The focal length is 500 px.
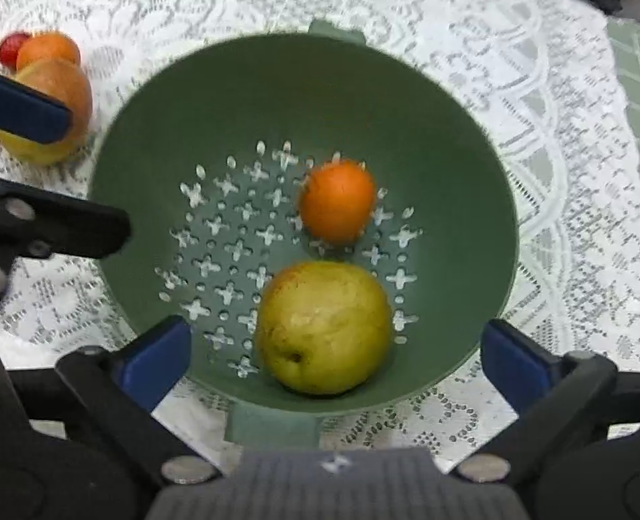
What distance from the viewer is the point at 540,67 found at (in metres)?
0.407

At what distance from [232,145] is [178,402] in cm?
15.4

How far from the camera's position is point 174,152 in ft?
0.882

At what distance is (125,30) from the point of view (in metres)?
0.350

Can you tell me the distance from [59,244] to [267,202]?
18.3cm

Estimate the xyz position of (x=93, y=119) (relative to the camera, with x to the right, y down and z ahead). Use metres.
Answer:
(-0.157, -0.093, 0.312)

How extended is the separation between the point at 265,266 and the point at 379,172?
3.65 inches

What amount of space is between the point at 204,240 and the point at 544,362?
22.2 cm

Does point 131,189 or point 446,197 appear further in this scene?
point 446,197

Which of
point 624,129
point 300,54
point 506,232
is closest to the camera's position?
point 506,232

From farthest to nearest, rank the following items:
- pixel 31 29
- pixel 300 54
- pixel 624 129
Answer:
pixel 624 129
pixel 31 29
pixel 300 54

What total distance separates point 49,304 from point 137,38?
8.60 inches

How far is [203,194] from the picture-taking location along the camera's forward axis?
0.300 metres

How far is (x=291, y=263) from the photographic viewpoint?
0.291 meters

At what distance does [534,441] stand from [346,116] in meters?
0.258

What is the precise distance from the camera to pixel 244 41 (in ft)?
0.823

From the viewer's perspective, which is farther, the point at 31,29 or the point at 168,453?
the point at 31,29

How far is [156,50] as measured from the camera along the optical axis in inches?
13.66

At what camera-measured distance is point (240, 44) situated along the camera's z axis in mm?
251

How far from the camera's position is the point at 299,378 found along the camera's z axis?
0.716ft

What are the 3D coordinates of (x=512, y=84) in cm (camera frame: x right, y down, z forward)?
(16.5, -14.7, 39.0)

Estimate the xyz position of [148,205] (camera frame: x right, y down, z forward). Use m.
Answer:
(-0.092, -0.028, 0.260)

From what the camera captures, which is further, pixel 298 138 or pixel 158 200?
pixel 298 138
